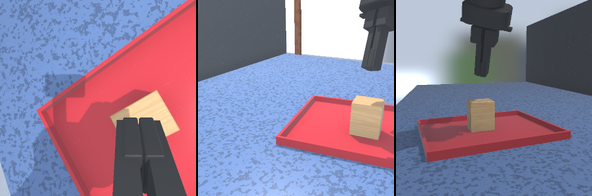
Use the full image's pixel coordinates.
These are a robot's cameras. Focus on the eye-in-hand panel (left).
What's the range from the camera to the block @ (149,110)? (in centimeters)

Around 16.8 centimeters

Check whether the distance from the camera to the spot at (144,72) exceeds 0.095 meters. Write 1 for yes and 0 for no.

1

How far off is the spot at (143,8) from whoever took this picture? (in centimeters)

Around 24.2 centimeters

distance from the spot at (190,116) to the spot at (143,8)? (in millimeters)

Around 158 millimeters

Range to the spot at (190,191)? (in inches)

Around 8.3 inches

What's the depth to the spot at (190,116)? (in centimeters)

Around 21.3 centimeters

